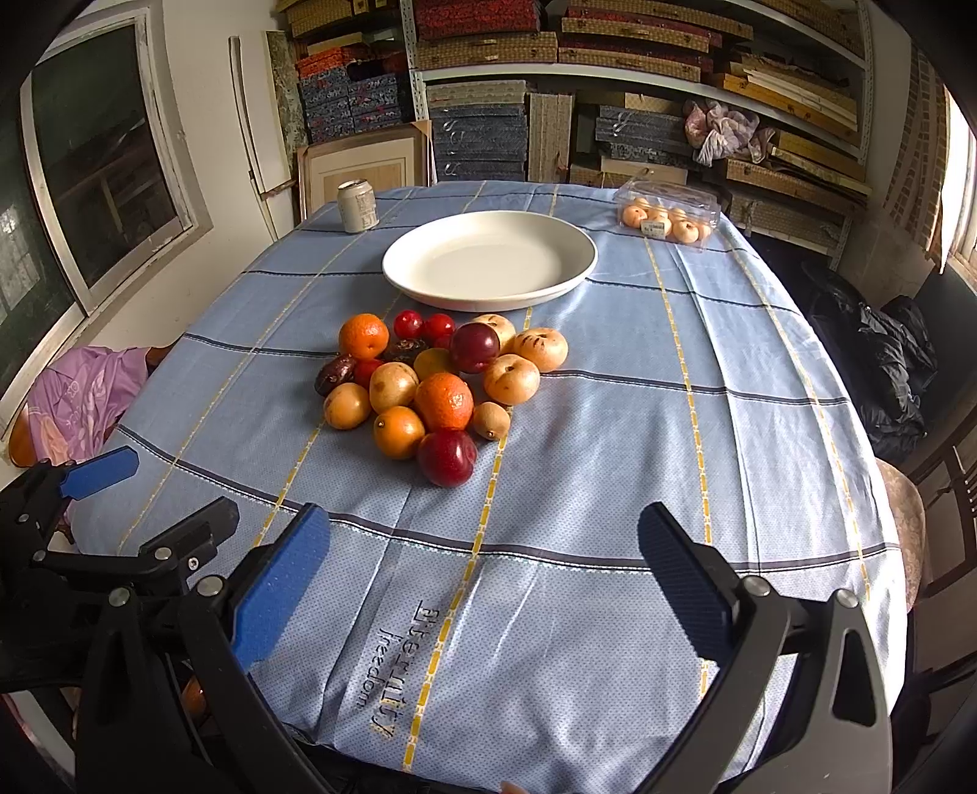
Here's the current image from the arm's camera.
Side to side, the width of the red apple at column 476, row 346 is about 4.0 centimeters.
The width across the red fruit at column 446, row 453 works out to 3.9 centimeters.
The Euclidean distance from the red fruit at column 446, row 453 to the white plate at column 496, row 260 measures 30.9 centimeters.
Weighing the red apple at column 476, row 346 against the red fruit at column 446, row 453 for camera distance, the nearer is the red fruit.
